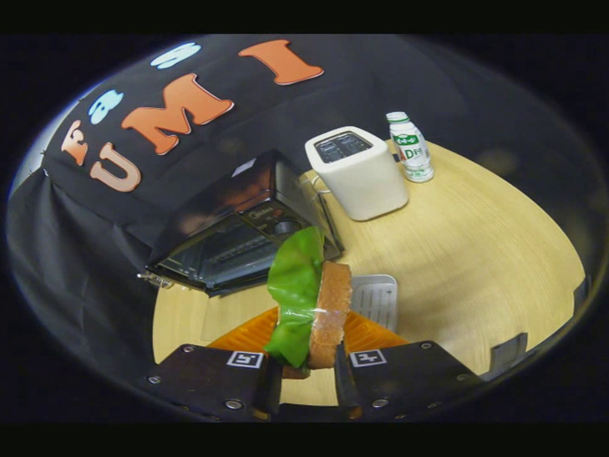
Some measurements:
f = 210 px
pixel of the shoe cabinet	Not in the image.
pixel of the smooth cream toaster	[356, 171]
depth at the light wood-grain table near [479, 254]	215 mm.
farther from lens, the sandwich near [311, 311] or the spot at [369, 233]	The spot at [369, 233].
